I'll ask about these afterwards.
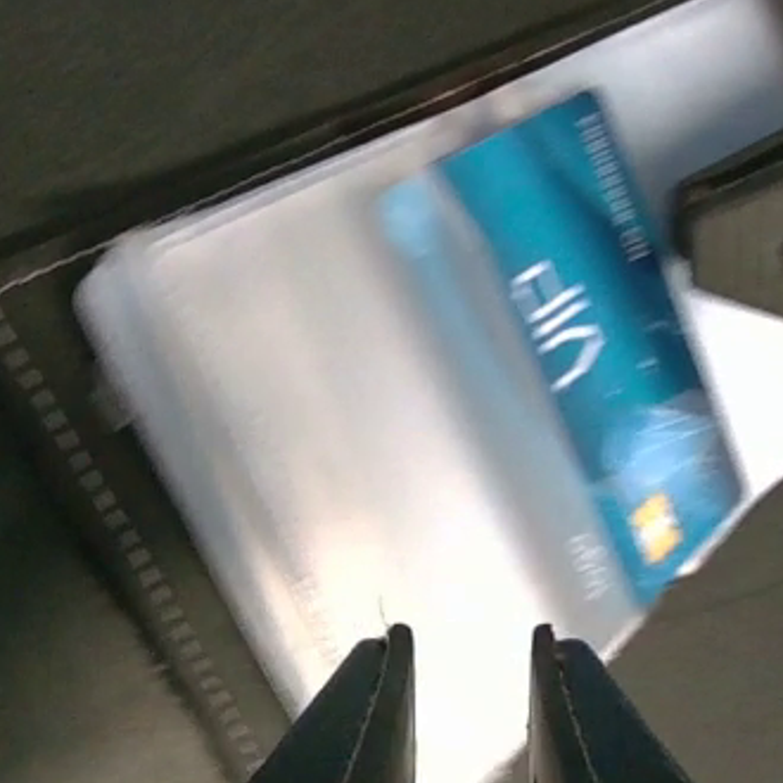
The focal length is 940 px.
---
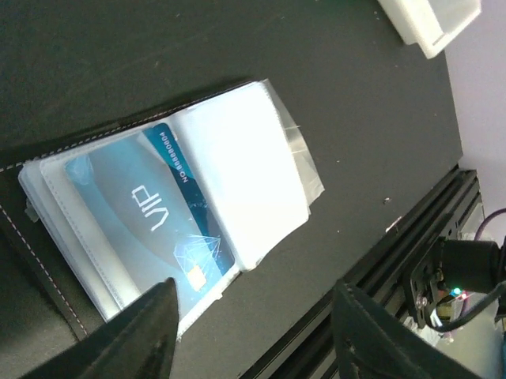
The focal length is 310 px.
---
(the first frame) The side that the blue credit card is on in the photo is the right.
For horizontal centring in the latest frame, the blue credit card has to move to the right.
